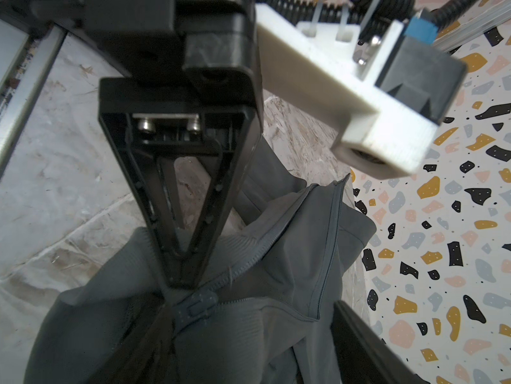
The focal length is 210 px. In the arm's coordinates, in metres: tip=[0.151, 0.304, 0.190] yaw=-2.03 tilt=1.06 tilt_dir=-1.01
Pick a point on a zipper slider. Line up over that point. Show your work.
Zipper slider: at (197, 306)
Going straight down, the gripper lands at: (234, 310)
Error right in the image ~ -0.016 m
Error up in the image ~ 0.002 m
Image right, in the arm's axes = (cos(yaw), sin(yaw)) = (cos(-2.03), sin(-2.03)) = (-0.443, -0.896)
Image up, in the arm's axes = (-sin(yaw), cos(yaw)) = (0.896, -0.443)
Move = error right * image right + error up * image up = -0.016 * (-0.443, -0.896) + 0.002 * (0.896, -0.443) = (0.009, 0.013) m
Goal = tip + move = (0.151, 0.304) + (0.009, 0.013) = (0.160, 0.317) m
Distance to move = sqrt(0.009**2 + 0.013**2) = 0.016 m
Lined up already (within 0.02 m)? 0.016 < 0.02, so yes
